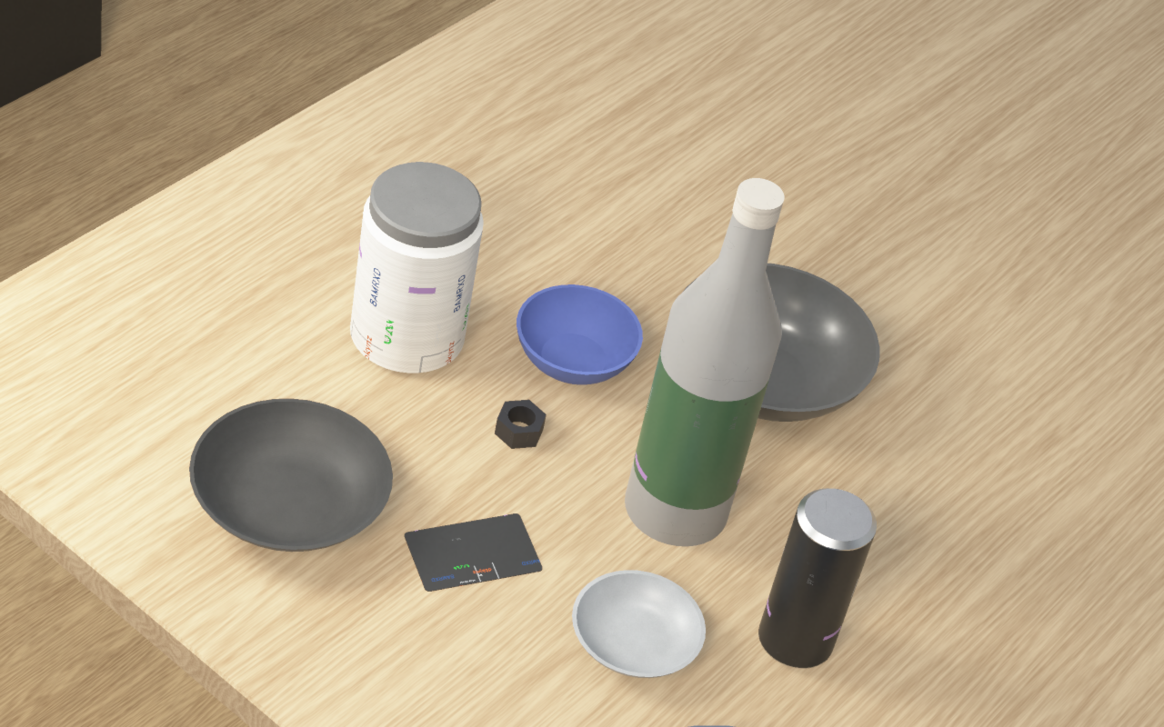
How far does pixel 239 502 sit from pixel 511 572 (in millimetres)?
195

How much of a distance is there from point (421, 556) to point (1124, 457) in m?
0.56

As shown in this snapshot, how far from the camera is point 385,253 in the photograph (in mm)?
1697

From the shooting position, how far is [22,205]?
10.218 feet

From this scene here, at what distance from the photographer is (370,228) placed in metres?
1.70

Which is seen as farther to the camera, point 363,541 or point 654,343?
point 654,343

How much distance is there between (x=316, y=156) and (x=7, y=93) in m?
1.43

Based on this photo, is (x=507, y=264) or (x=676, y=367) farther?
(x=507, y=264)

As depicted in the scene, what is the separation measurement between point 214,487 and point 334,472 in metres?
0.09

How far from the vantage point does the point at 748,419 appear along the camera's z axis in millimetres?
1622

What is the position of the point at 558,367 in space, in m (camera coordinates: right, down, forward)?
(-0.017, 0.003, 1.759)

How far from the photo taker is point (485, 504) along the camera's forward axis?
169.9cm

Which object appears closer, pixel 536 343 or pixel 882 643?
pixel 882 643

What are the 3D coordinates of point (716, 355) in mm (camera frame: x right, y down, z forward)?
(88, -5, 1567)

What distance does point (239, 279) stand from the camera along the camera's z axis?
1.82 m

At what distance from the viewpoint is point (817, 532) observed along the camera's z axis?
5.073ft

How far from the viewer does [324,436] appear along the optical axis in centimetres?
170.1
